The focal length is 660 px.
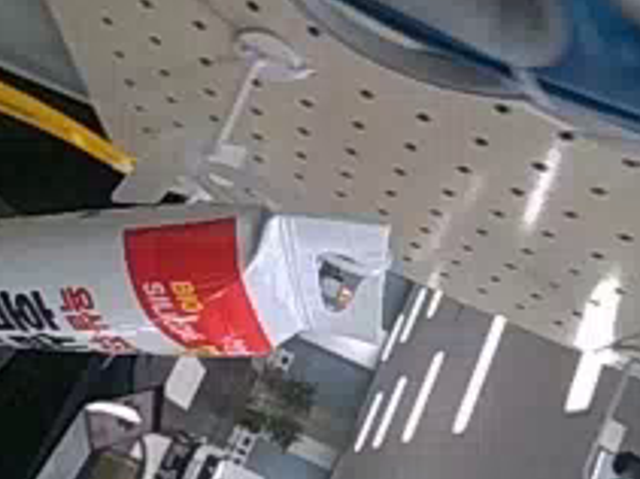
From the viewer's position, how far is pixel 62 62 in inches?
19.30

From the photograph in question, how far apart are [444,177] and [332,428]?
18.487 ft

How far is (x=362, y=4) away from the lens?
0.421 ft

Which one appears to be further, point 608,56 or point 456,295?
point 456,295

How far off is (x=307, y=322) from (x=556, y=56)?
0.06 m

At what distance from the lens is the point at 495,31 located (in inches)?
4.71

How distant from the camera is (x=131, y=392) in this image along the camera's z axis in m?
1.69

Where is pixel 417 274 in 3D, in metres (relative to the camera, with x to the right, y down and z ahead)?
(0.073, 0.027, 0.500)

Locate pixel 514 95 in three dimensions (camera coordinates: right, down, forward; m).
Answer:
(0.041, -0.030, 0.144)

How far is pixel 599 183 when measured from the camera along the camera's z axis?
0.992 feet

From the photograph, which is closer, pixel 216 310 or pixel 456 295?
pixel 216 310

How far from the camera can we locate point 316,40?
0.29 m

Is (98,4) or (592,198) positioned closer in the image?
(592,198)

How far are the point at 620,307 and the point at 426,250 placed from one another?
4.94 inches

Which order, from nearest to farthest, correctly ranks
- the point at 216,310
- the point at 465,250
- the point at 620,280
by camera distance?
the point at 216,310
the point at 620,280
the point at 465,250

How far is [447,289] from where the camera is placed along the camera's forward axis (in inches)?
19.66

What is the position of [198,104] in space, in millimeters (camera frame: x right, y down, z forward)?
(-73, -80, 397)

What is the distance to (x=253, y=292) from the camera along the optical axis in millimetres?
91

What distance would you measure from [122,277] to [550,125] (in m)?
0.23

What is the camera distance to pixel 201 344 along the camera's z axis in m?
0.10

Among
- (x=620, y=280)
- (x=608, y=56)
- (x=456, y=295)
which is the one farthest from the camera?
(x=456, y=295)

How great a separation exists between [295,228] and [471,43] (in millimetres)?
56

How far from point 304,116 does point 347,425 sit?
5603 mm
